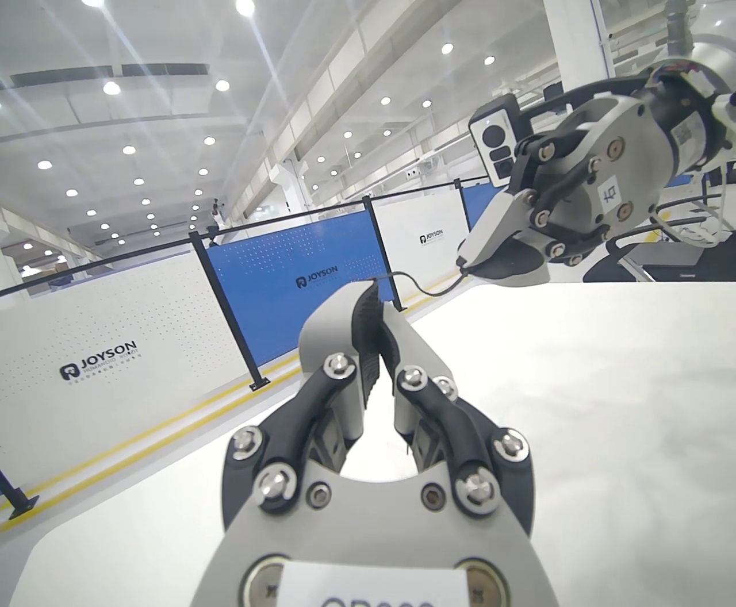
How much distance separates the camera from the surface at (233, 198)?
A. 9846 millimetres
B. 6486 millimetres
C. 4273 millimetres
B

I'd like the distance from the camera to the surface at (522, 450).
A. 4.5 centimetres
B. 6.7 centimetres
B

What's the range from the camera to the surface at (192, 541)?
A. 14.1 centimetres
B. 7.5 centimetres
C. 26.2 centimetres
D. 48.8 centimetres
C

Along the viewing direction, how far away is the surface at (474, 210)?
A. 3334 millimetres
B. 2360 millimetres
A

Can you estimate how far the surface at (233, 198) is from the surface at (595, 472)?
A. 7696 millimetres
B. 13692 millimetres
A

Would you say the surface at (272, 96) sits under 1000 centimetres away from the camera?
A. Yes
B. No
A

